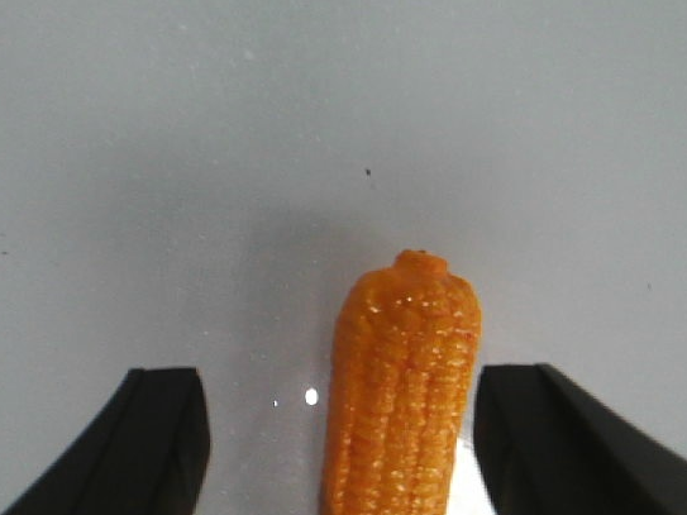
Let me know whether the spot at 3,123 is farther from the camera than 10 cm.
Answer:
yep
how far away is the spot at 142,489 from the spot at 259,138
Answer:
16.9 cm
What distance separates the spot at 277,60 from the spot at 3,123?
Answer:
10.8 cm
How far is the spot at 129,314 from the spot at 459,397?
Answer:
12.5 cm
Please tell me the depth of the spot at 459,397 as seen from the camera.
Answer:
19.1 cm
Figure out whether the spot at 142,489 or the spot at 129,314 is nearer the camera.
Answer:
the spot at 142,489
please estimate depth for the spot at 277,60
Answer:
23.5 cm
